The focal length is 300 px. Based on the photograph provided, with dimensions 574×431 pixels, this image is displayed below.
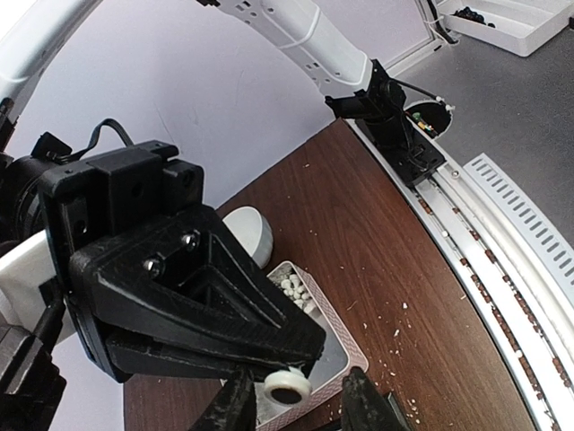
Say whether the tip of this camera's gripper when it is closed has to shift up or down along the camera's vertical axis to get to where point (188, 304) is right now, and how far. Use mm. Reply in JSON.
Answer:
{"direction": "up", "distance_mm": 28}

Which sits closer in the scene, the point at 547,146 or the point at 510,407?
the point at 510,407

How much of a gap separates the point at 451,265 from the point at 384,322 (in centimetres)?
10.3

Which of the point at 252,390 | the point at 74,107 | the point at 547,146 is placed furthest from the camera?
the point at 74,107

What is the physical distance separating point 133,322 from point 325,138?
529 millimetres

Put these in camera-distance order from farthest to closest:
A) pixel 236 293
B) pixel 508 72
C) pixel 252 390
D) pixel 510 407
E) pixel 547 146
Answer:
pixel 508 72 → pixel 547 146 → pixel 510 407 → pixel 236 293 → pixel 252 390

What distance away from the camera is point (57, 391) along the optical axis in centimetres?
6.8

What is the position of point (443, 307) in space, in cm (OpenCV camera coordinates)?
(16.3, 9.1, 29.7)

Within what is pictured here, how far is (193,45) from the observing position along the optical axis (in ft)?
1.508

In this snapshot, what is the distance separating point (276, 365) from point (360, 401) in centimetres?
3.2

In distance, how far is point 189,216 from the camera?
0.118m

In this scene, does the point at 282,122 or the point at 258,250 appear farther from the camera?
the point at 282,122

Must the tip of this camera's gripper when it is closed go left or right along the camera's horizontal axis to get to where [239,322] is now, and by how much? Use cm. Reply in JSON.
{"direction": "left", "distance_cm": 1.9}

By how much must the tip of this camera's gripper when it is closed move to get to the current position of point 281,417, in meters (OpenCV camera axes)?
(-0.017, 0.166, 0.201)

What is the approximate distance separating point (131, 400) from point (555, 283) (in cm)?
75.1

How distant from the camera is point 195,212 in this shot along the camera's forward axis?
121 millimetres

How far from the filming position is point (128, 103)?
0.500 meters

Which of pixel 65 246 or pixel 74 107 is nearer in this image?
pixel 65 246

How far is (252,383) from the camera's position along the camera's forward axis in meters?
0.081

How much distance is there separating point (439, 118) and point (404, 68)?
0.183 m

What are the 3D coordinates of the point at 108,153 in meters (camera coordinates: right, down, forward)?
(-0.069, -0.026, 0.095)

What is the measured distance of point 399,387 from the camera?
27.9cm

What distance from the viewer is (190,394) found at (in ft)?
1.416

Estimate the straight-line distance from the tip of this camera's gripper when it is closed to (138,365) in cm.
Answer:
6.1

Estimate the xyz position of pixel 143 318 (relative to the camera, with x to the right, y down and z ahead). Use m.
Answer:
(-0.047, 0.029, 0.082)

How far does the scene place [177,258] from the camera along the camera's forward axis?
10.2 cm

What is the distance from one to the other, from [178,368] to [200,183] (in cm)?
7.6
